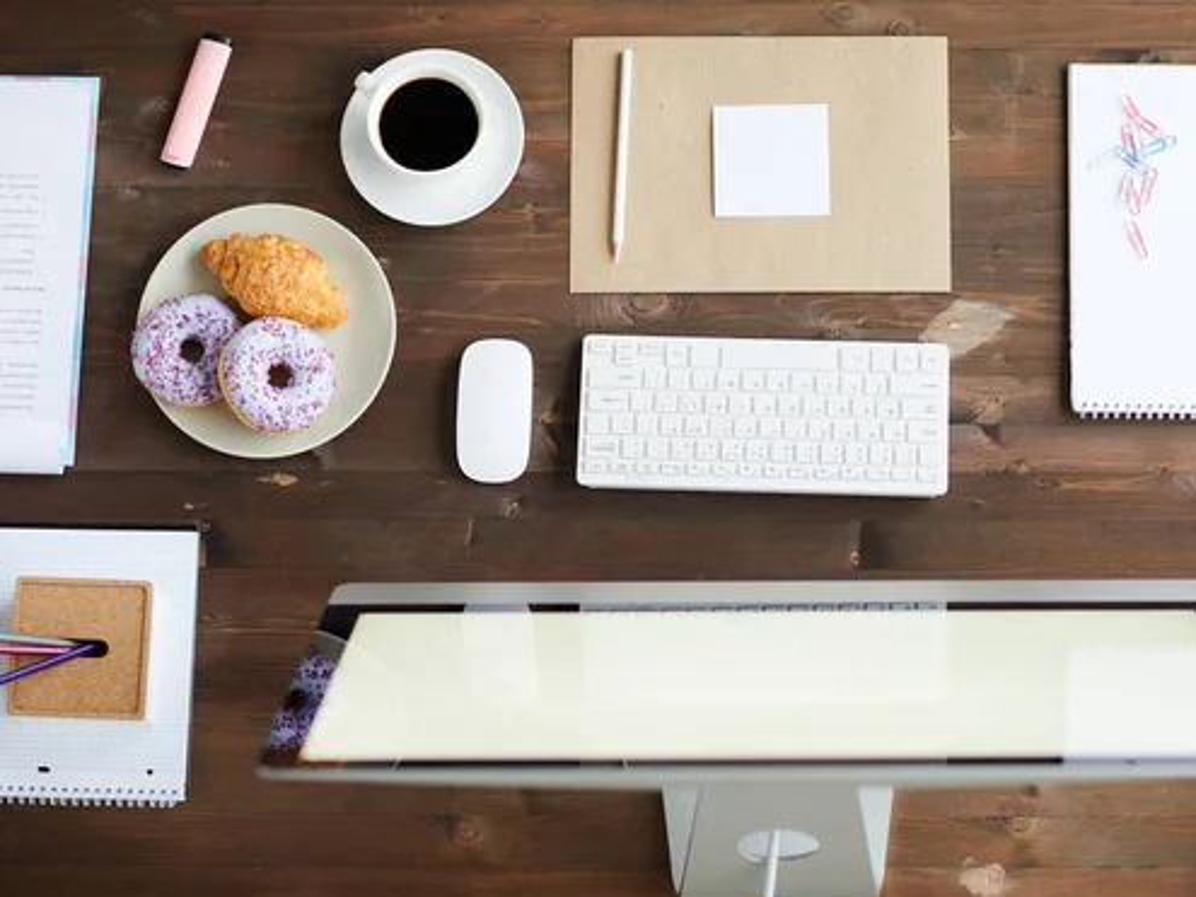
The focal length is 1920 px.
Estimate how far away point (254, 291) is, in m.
1.462
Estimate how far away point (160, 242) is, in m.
1.541
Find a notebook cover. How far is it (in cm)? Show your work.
Pixel: (682, 168)
Opposite edges: (571, 168), (948, 163)
Size in pixels = sqrt((948 - 571)^2 + (168 - 163)^2) = 377 px
Physical size: about 30.2 cm
Depth = focal length * physical size / size in pixels = 1920 * 30.2 / 377 = 153.8 cm
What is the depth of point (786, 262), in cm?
153.1
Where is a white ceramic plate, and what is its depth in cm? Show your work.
Pixel: (341, 342)
Opposite edges: (257, 206), (320, 446)
Size in pixels = sqrt((320 - 257)^2 + (446 - 206)^2) = 248 px
Physical size: about 19.5 cm
Depth = focal length * physical size / size in pixels = 1920 * 19.5 / 248 = 151.0 cm
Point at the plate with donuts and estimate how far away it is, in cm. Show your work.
Pixel: (264, 332)
Opposite edges: (141, 383), (385, 281)
Size in pixels = sqrt((385 - 141)^2 + (383 - 281)^2) = 264 px
Physical size: about 20.4 cm
Depth = focal length * physical size / size in pixels = 1920 * 20.4 / 264 = 148.4 cm
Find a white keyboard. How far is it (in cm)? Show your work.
Pixel: (767, 414)
Opposite edges: (583, 409), (945, 424)
Size in pixels = sqrt((945 - 583)^2 + (424 - 409)^2) = 362 px
Physical size: about 28.4 cm
Depth = focal length * physical size / size in pixels = 1920 * 28.4 / 362 = 150.6 cm
